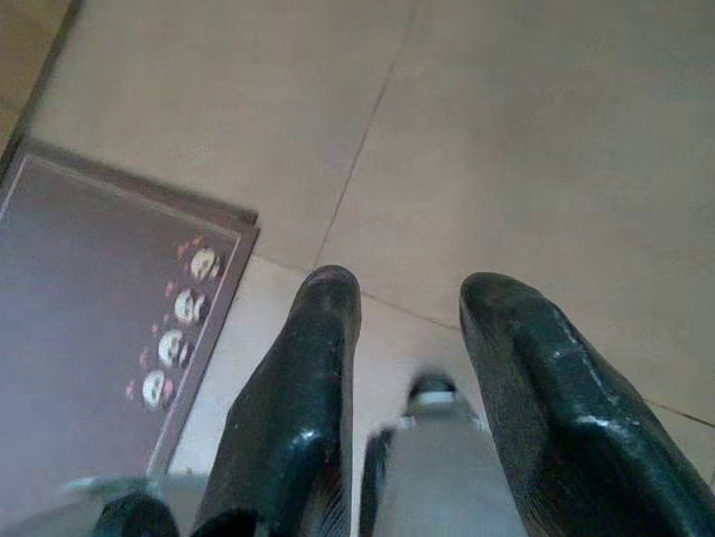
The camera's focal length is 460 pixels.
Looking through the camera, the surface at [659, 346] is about 58.2 centimeters away.
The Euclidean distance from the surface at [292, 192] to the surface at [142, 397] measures 37.4 centimeters.
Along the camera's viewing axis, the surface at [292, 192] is 68.4 centimeters out.
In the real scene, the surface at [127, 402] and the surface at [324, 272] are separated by 70.7 centimeters, point to point.
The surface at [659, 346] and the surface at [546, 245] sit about 18.6 centimeters from each other.
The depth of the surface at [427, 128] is 65.9 centimeters.
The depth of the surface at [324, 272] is 9.6 centimeters.
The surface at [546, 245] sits 61.5 centimeters from the camera.
